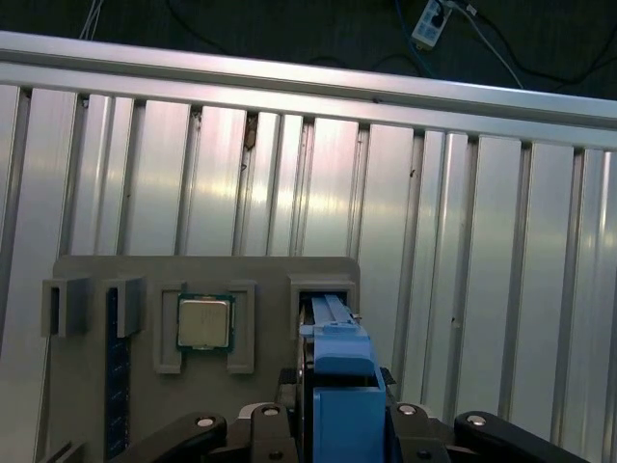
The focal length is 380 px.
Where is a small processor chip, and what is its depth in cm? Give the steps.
Pixel: (204, 315)
Edges: (179, 321), (232, 323)
Span in the image = √((232 - 179)² + (323 - 321)²) = 53 px
True span ≈ 3.4 cm
Depth = focal length × true span / span in the image = 380 × 3.4 / 53 = 24.4 cm
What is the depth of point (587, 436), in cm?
27.1
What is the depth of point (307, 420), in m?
0.11
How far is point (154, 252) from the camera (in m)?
0.26
